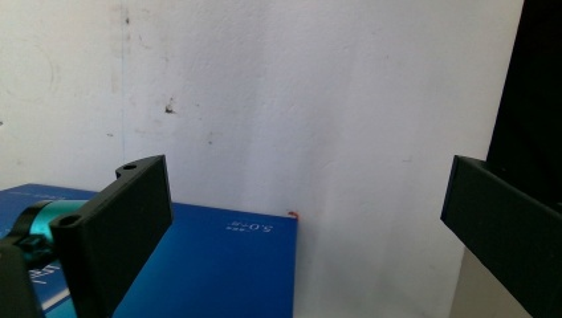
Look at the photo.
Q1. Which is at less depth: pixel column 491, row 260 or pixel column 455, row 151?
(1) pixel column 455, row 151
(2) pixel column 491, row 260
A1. (2)

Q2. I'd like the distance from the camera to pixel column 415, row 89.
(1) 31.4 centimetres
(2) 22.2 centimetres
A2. (2)

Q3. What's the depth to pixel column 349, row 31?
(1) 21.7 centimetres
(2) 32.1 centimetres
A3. (1)

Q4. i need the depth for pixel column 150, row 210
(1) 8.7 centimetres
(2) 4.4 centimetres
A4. (1)

